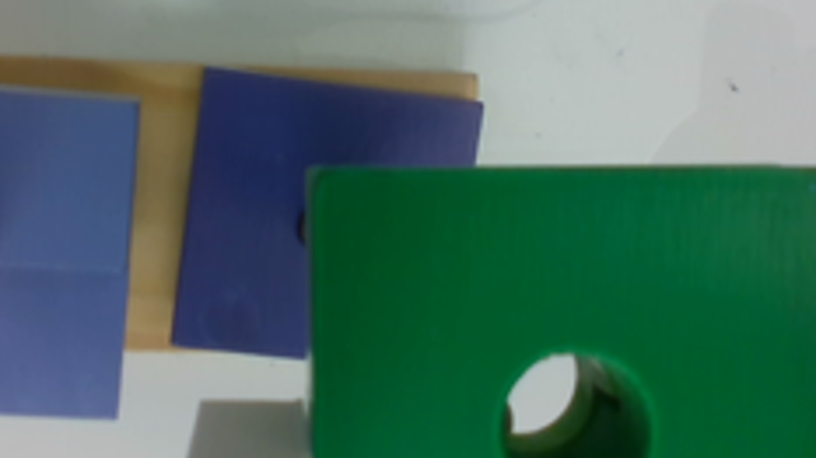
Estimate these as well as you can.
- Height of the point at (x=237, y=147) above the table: 0.034 metres
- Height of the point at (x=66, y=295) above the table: 0.081 metres
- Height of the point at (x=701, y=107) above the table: 0.000 metres
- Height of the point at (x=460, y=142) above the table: 0.036 metres
